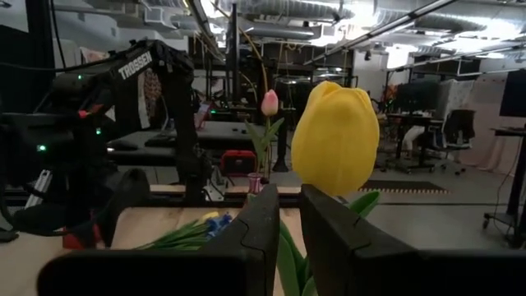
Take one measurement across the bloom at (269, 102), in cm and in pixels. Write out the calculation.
True span ~ 4.6 cm
Opposite edges: (269, 90), (269, 115)
Span in pixels = 115 - 90 = 25 px
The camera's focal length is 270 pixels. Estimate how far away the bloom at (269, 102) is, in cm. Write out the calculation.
Distance from the camera = focal length * true span / span in pixels = 270 * 4.6 / 25 = 49.7 cm
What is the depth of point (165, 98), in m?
0.632
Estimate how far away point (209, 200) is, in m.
0.756
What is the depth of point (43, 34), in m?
0.624
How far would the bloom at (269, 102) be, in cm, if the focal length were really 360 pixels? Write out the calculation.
Distance from the camera = focal length * true span / span in pixels = 360 * 4.6 / 25 = 66.2 cm
